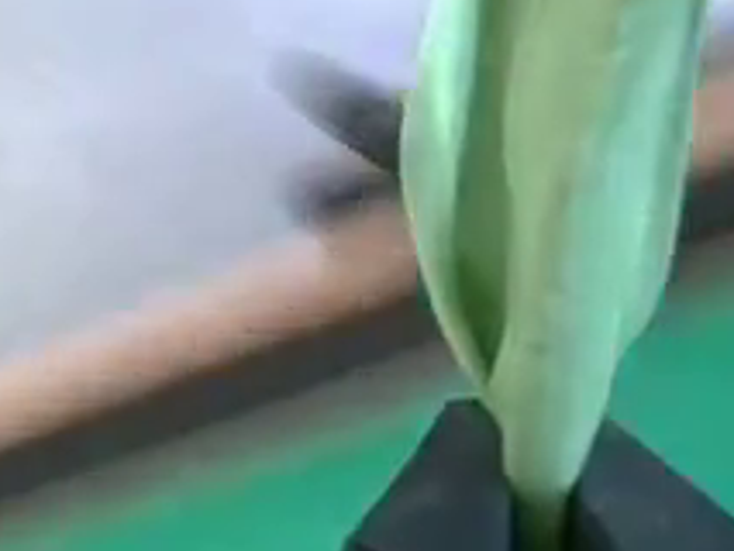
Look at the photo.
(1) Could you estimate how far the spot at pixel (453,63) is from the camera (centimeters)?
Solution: 10.4 centimeters
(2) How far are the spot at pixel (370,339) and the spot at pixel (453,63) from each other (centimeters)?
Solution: 13.0 centimeters
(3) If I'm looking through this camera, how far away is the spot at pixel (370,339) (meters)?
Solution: 0.230 meters
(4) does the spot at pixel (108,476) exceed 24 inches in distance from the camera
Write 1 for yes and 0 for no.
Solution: 0
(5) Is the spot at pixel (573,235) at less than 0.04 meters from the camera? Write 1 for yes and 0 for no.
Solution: 0
